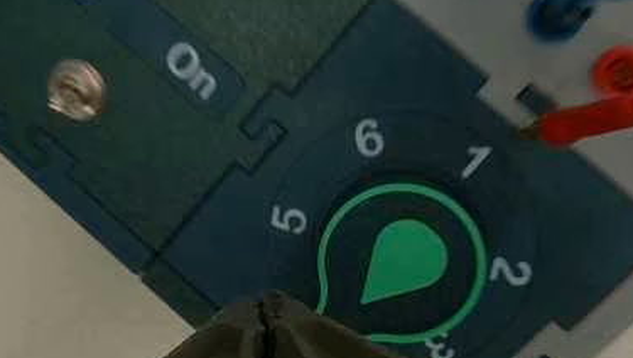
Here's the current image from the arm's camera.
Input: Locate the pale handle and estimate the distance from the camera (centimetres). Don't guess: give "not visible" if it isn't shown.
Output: not visible
Input: In this picture, how far from the camera is point [321, 201]? In centimetres, please. Leave out the unit.
Output: 20.6
